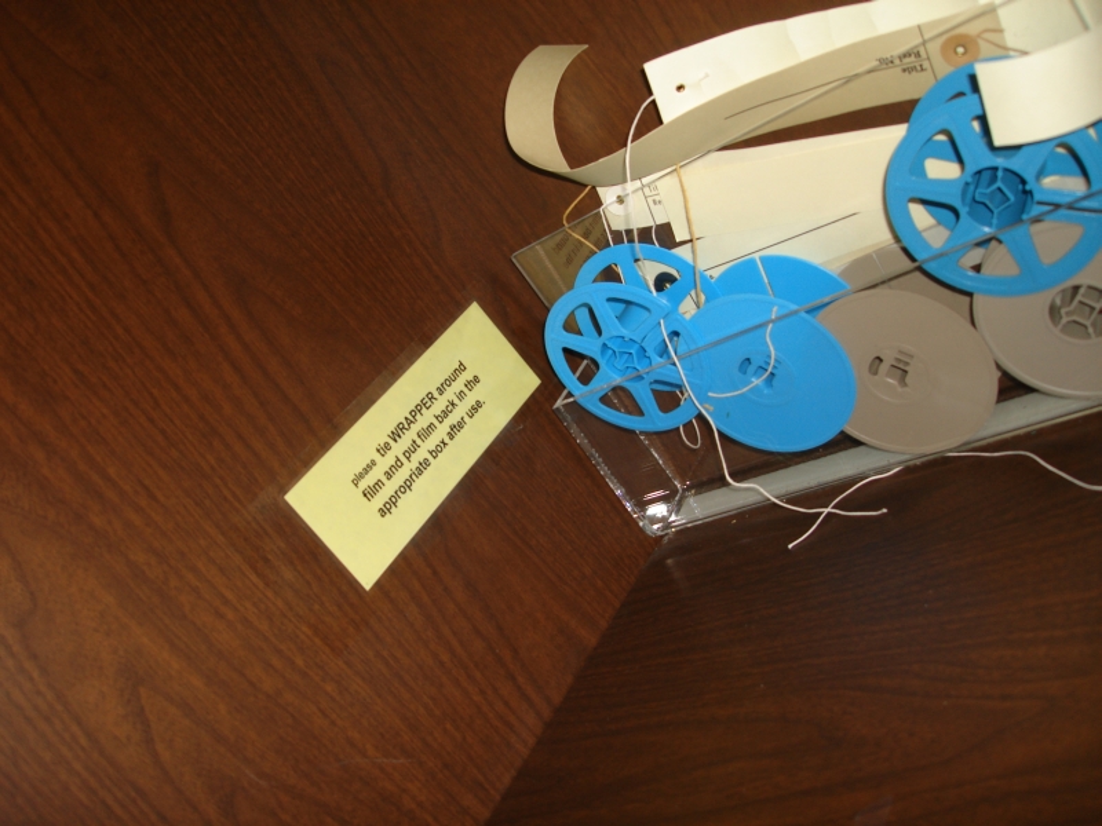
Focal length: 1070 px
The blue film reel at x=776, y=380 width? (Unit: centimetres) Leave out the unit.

9.4

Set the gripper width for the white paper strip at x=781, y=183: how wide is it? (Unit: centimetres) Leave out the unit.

3.9

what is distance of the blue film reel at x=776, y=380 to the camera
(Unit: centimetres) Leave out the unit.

55.0

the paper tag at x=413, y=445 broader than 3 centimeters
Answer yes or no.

yes

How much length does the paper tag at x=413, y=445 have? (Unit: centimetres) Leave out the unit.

12.8

